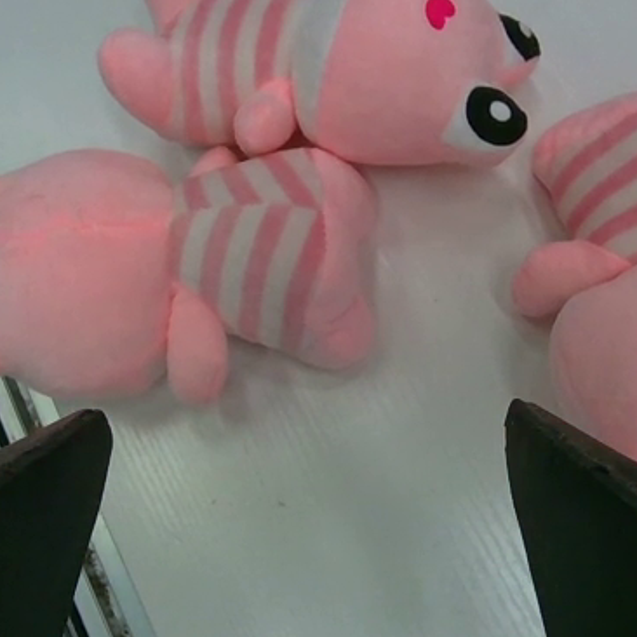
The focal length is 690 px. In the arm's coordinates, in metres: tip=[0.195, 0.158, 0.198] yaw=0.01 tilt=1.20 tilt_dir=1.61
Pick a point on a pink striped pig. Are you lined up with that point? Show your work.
Pink striped pig: pixel (382, 58)
Where the gripper would land, going straight down: (349, 496)
Gap right in the picture ≈ 0.021 m
Gap up in the picture ≈ 0.166 m
Picture right, in the arm's axes = (cos(yaw), sin(yaw)) = (cos(0.01), sin(0.01)) = (1.000, 0.010)
Picture up, in the arm's axes = (-sin(yaw), cos(yaw)) = (-0.010, 1.000)
Move = gap right · picture right + gap up · picture up = 0.021 · (1.000, 0.010) + 0.166 · (-0.010, 1.000) = (0.019, 0.166) m
Target = tip + move = (0.195, 0.158) + (0.019, 0.166) = (0.214, 0.324) m
Distance to move = √(0.019² + 0.166²) = 0.167 m
Lined up (within 0.02 m)? 0.167 ≥ 0.02, so no
